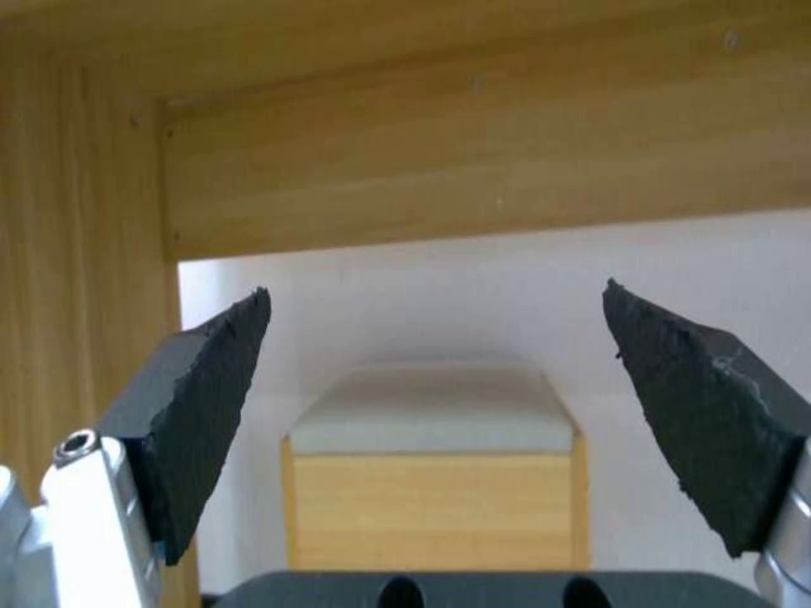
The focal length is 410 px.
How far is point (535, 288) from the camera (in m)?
0.679
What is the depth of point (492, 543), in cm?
45.2
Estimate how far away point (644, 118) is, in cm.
55.7
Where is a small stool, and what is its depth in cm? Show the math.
Location: (440, 465)
Edge pixels: (282, 466), (586, 466)
Size in the image = 586 - 282 = 304 px
Actual size ~ 34.0 cm
Depth = focal length * actual size / size in the image = 410 * 34.0 / 304 = 45.9 cm
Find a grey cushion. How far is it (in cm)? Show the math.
Location: (457, 406)
Edge pixels: (309, 408), (562, 407)
Size in the image = sqrt((562 - 309)**2 + (408 - 407)**2) = 253 px
Actual size ~ 30.9 cm
Depth = focal length * actual size / size in the image = 410 * 30.9 / 253 = 50.1 cm
